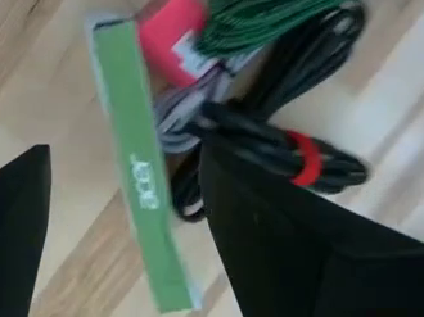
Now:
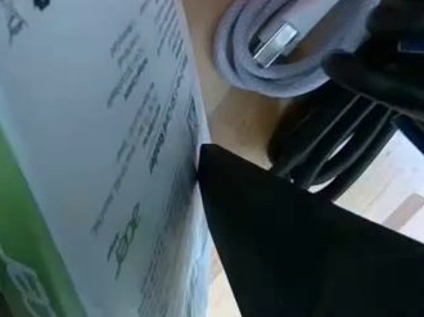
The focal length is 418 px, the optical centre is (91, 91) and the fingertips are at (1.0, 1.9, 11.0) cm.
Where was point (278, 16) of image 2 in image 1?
[173, 109]
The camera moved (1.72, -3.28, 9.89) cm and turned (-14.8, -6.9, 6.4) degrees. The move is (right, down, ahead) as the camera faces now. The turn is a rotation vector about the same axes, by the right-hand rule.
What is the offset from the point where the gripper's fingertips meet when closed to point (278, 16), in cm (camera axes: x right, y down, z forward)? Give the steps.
In image 1: (173, 109)
Lens distortion: small
Corrected for the turn = (173, 109) rotated by (14.8, 6.9, -6.4) degrees = (225, -14)
Parallax in x = 225 − 278 = -53 px
Pixels from centre = 225 − 91 = 134 px
Depth = (focal length × move right − pixels from centre × move ahead) / parallax = (418 × 1.72 − 134 × 9.89) / (-53) = (718.96 − 1325.26) / (-53) = -606.3 / (-53) = 11.4 cm
Right of the camera = (x − centre x) × depth / focal length = (278 − 91) × 11.4 / 418 = 5.1 cm
Down from the camera = (y − centre y) × depth / focal length = (16 − 91) × 11.4 / 418 = -2.0 cm
From the fingertips = (right, down, depth) − fingertips = (5.1, -2.0, 11.4) − (1.0, 1.9, 11.0) = (4.1, -3.9, 0.4) cm
Is that point where the fingertips would close? no
